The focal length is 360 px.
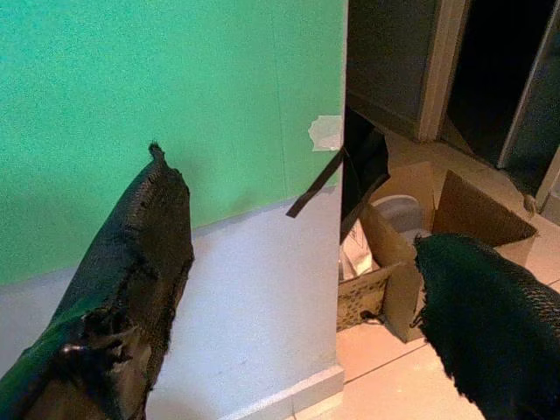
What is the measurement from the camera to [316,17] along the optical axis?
33.4 centimetres

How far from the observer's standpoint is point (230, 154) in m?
0.374

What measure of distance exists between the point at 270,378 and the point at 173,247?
2.214ft

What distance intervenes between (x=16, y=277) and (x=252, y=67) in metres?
0.321

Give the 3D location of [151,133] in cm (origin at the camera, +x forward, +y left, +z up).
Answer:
(33.1, 12.1, 6.9)

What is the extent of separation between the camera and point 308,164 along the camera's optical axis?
0.422 meters

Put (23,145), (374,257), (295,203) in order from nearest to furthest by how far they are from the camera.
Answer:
(23,145), (295,203), (374,257)

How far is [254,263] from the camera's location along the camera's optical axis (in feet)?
1.585

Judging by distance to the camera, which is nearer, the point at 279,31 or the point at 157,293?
the point at 157,293

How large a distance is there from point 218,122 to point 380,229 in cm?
61.5

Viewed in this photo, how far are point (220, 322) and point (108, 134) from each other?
1.056 feet

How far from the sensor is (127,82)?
0.988ft

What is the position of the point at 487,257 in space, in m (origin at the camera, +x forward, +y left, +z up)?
(0.076, -0.045, -0.011)

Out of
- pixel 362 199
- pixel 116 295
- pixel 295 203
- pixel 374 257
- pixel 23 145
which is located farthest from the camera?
pixel 374 257

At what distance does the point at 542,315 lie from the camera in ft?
0.206

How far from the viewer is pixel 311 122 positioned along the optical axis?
1.287ft

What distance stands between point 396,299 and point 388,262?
0.091 m

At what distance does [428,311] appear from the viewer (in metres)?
0.092

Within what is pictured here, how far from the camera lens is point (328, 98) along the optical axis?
15.10 inches

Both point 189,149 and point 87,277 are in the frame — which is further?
point 189,149

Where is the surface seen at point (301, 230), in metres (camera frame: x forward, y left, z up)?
(0.483, -0.029, -0.032)

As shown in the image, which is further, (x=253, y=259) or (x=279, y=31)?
(x=253, y=259)

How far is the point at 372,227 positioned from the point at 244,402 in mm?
492
